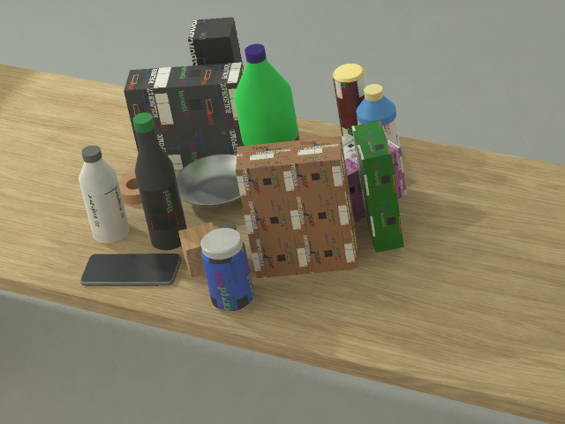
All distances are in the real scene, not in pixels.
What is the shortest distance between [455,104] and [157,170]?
1.511 metres

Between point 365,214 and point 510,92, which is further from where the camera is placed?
point 510,92

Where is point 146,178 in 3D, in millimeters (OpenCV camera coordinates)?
(-209, -51, 2956)

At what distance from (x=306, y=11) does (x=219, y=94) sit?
66.35 inches

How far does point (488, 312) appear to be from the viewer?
2.803m

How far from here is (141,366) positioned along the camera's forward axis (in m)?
3.768

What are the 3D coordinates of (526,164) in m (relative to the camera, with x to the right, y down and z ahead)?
(0.389, -0.075, 3.079)

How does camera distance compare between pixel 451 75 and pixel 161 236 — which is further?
pixel 451 75

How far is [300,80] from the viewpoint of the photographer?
4508 mm

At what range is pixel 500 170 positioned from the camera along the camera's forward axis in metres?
3.078

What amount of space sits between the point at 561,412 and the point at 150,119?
2.525 feet

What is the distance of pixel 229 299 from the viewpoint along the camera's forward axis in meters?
2.869

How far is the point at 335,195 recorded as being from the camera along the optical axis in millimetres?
2847

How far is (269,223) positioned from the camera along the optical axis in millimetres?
2880

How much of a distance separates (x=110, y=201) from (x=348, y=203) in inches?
15.87

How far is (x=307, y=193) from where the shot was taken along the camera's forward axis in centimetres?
284.6

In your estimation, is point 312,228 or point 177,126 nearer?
point 312,228

